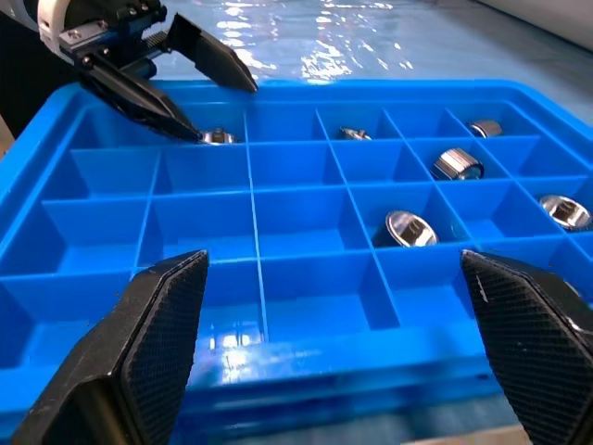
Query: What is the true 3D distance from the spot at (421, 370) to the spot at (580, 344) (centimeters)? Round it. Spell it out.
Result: seven centimetres
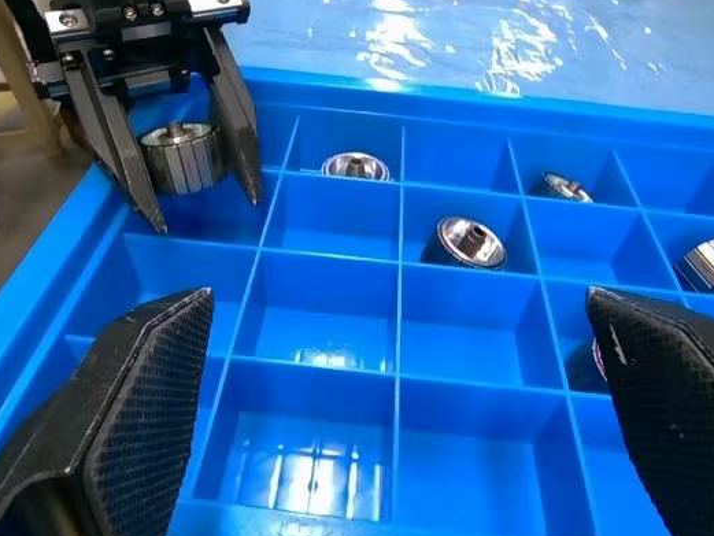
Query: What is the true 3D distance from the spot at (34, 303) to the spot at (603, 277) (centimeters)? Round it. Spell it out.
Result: twenty-three centimetres
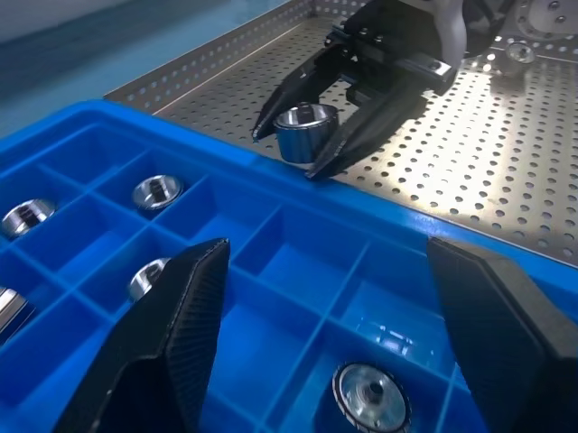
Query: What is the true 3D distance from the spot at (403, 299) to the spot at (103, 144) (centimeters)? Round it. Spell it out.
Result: twenty-four centimetres
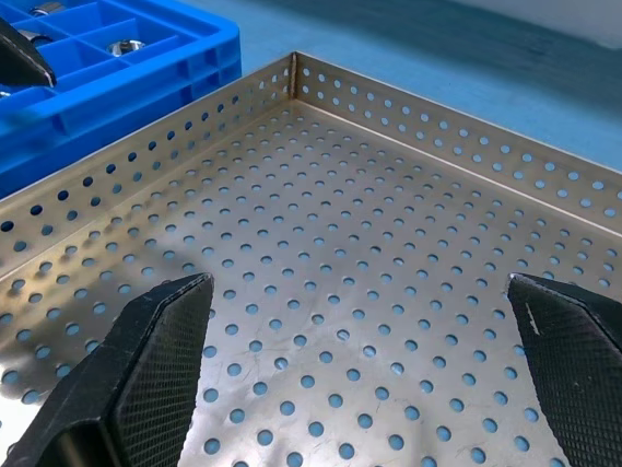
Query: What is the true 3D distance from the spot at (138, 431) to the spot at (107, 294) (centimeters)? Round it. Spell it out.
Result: eighteen centimetres
